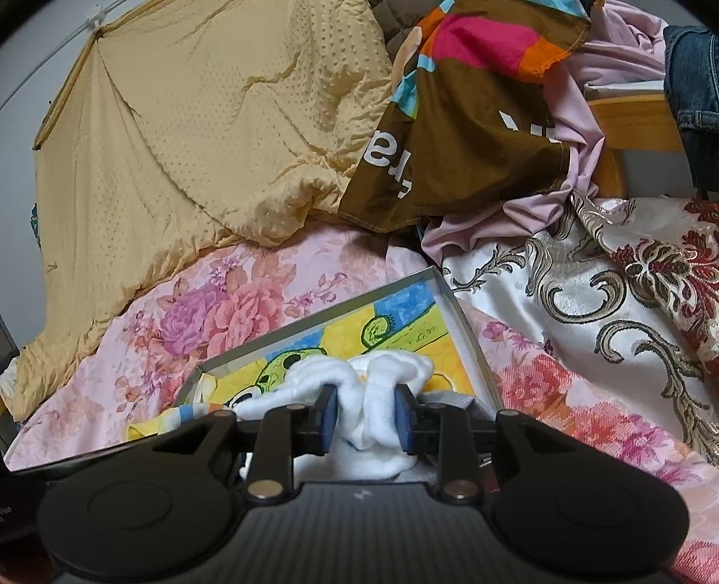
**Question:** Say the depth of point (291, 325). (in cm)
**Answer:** 40 centimetres or so.

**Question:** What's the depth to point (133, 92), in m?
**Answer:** Point (133, 92) sits about 0.63 metres away.

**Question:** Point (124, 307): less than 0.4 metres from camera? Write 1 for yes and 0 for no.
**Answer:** 0

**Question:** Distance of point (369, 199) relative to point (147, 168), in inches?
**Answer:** I get 25 inches.

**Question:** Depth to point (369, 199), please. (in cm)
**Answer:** Roughly 45 centimetres from the viewpoint.

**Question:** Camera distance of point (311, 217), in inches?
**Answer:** About 22 inches from the camera.

